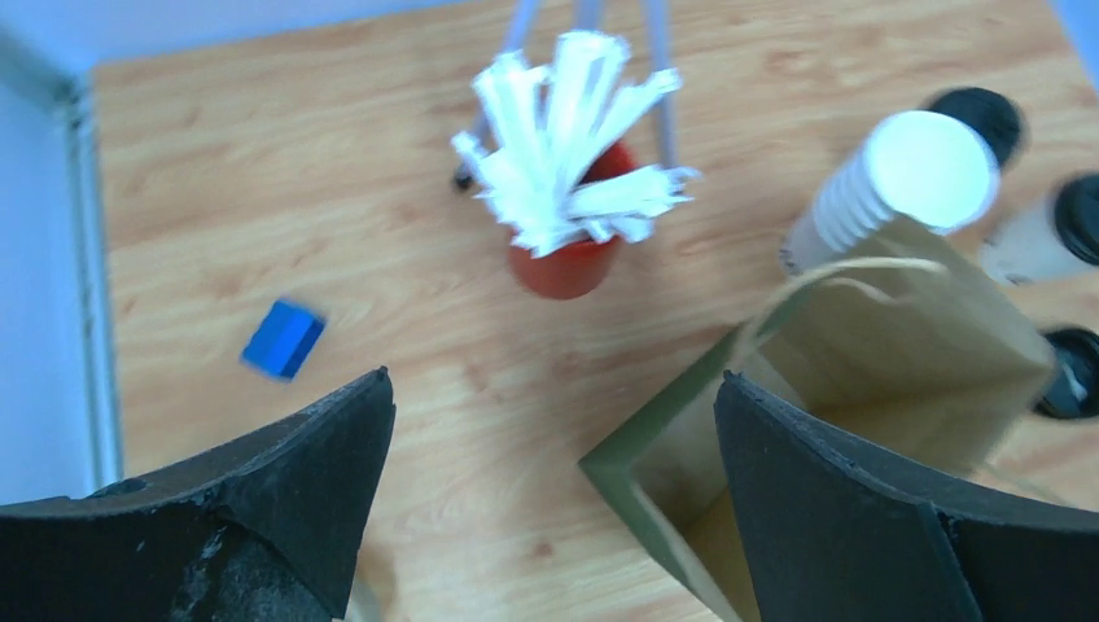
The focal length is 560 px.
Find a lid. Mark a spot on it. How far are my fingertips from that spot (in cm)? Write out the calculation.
Where the fingertips would meet: at (554, 382), depth: about 14.9 cm
Lid: at (975, 104), depth: about 50.0 cm
Ahead = object depth - fingertip depth = 50.0 - 14.9 = 35.1 cm
Right of the fingertips: about 37.6 cm
Down from the fingertips: about -20.9 cm
Straight-line distance = sqrt(ahead^2 + right^2 + down^2) = sqrt(35.1^2 + 37.6^2 + (-20.9)^2) = 55.5 cm
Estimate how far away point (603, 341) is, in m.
0.550
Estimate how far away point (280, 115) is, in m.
0.586
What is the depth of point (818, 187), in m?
0.604
